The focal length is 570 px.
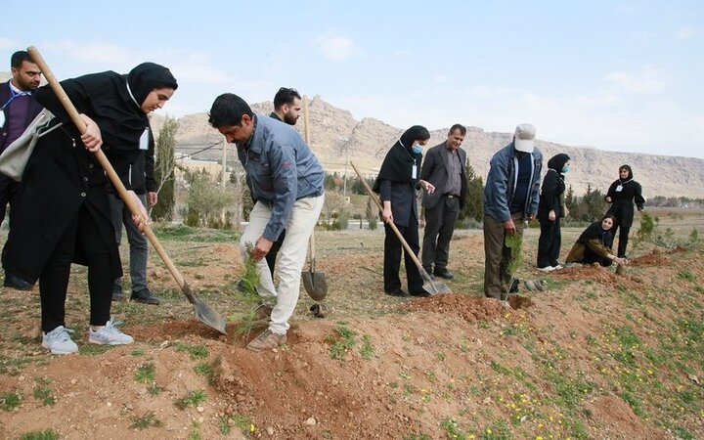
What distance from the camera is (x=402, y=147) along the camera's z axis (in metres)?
6.30

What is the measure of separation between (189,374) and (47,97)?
5.89 ft

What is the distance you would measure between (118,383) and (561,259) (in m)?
8.79

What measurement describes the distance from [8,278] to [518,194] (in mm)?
4825

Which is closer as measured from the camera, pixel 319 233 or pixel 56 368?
pixel 56 368

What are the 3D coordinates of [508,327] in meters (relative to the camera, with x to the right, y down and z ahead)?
(1.47, 1.01, 5.34)

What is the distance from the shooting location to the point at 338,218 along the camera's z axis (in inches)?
1013

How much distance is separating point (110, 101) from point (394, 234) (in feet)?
11.5

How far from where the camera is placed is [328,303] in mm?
5758

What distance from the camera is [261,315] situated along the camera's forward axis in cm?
426

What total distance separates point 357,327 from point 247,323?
94 centimetres

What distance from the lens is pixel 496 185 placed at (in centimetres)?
589

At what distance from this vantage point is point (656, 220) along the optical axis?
394 inches

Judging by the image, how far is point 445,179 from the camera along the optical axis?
7.34 metres

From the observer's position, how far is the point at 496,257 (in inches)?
236

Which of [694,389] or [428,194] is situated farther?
[428,194]

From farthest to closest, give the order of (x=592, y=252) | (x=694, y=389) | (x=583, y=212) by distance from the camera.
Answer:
(x=583, y=212) → (x=592, y=252) → (x=694, y=389)

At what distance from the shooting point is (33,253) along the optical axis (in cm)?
331

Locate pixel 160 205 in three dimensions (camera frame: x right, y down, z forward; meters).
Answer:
(-7.04, -0.52, 20.94)

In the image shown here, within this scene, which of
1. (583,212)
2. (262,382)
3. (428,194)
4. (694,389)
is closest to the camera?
(262,382)

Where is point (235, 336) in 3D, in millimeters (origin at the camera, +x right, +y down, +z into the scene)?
(-783, 783, 3812)

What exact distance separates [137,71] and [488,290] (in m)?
4.17

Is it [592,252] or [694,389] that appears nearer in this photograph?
[694,389]
